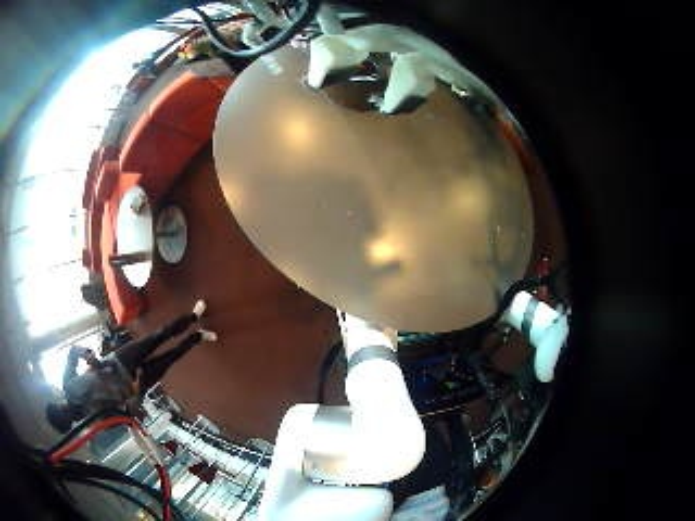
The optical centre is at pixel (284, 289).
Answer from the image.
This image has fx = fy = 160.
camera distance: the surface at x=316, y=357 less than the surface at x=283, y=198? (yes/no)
no
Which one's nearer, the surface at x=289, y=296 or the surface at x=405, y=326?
the surface at x=405, y=326
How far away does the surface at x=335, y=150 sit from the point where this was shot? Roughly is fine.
approx. 22 centimeters
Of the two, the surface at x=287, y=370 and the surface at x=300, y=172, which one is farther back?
the surface at x=287, y=370
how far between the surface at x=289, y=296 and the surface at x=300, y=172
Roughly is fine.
approx. 96 centimeters
